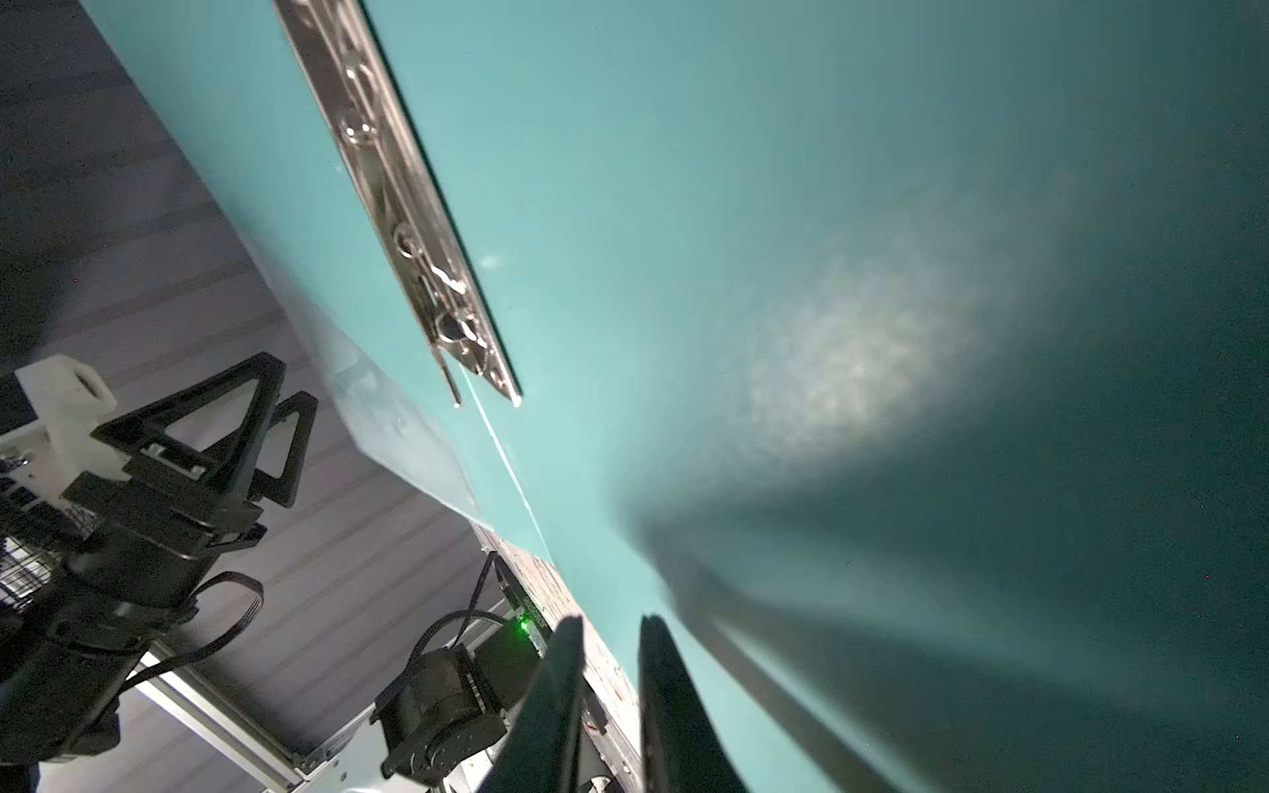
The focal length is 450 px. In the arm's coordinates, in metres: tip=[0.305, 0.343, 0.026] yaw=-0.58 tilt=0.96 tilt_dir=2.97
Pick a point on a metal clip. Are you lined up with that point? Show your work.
Metal clip: at (328, 28)
Where the gripper would land if it went straight down: (663, 590)
Error right in the picture: about -0.081 m
Error up in the picture: about 0.088 m
Picture right, in the arm's axes = (cos(yaw), sin(yaw)) = (cos(-0.58), sin(-0.58)) = (0.836, -0.548)
Picture up, in the arm's axes = (-sin(yaw), cos(yaw)) = (0.548, 0.836)
Move = error right * picture right + error up * picture up = -0.081 * (0.836, -0.548) + 0.088 * (0.548, 0.836) = (-0.019, 0.118) m
Goal = tip + move = (0.305, 0.343) + (-0.019, 0.118) = (0.286, 0.461) m
Distance to move = sqrt((-0.019)^2 + 0.118^2) = 0.120 m
Lined up (within 0.02 m)? 0.120 >= 0.02, so no
